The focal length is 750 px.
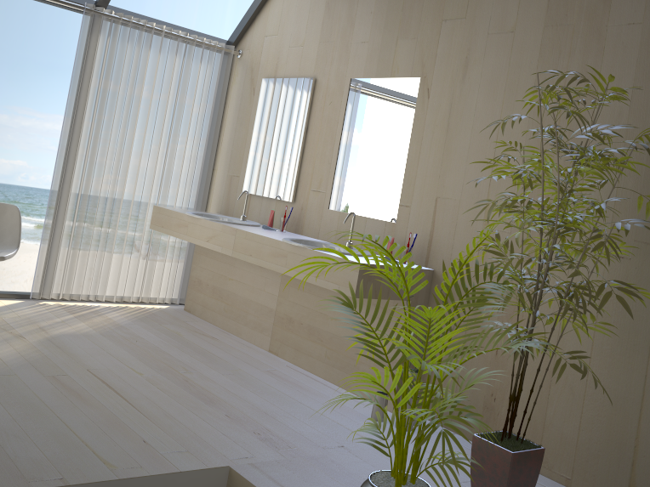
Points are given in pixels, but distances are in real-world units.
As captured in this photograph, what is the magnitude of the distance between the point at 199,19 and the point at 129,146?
10.8 meters

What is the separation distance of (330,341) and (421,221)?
3.02 ft

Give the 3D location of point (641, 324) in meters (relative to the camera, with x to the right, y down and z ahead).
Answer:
(1.33, 0.34, 3.14)

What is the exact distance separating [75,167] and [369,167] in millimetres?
2143

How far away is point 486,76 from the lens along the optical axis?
3.91m

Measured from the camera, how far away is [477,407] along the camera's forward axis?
380cm

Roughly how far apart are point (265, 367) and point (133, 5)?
12365 millimetres

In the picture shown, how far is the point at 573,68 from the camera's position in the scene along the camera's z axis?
3.48 meters

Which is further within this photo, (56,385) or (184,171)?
(184,171)

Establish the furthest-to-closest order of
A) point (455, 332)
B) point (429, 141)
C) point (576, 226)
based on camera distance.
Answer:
point (429, 141), point (576, 226), point (455, 332)

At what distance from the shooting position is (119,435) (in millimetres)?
3155

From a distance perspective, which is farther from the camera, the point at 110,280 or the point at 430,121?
the point at 110,280

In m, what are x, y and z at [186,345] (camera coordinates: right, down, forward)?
(-0.86, 0.63, 4.84)

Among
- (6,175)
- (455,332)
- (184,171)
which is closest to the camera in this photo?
(455,332)

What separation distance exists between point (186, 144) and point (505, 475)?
3.78 metres

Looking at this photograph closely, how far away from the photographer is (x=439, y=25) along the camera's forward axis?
13.8 ft

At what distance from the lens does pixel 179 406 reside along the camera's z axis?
363 cm

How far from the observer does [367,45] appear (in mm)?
4709

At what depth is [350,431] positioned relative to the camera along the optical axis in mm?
3664

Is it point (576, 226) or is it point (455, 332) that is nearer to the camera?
point (455, 332)

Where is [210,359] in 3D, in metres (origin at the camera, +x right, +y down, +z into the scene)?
(-0.67, 0.68, 4.60)

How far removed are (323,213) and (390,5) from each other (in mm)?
1398

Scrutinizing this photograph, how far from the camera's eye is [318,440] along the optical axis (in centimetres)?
346
